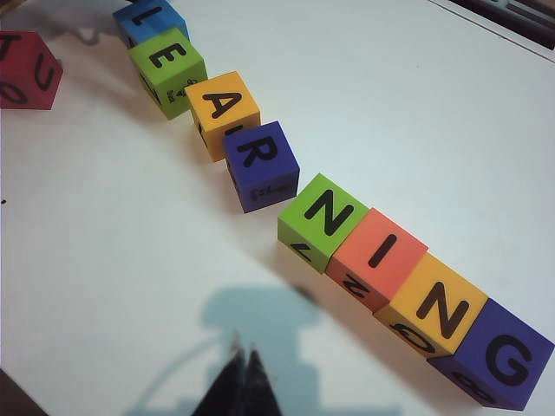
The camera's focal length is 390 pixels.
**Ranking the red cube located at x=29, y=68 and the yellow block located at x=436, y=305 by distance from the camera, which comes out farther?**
The red cube.

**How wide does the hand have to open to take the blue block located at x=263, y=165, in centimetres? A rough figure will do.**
About 5 cm.

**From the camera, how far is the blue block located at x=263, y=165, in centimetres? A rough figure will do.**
About 31 cm.

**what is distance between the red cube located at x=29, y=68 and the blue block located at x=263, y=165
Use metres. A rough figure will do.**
About 0.24 m.

